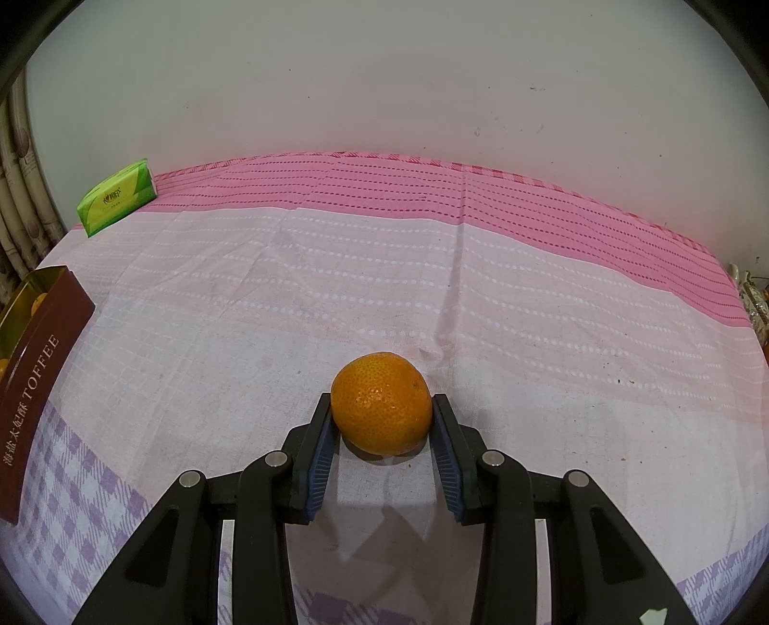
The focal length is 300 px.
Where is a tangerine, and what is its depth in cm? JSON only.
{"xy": [381, 403], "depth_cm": 9.5}
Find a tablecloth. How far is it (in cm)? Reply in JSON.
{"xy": [336, 268], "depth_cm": 18.6}
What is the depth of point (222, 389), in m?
0.130
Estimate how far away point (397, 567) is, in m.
0.083
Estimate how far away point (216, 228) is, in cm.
23.0
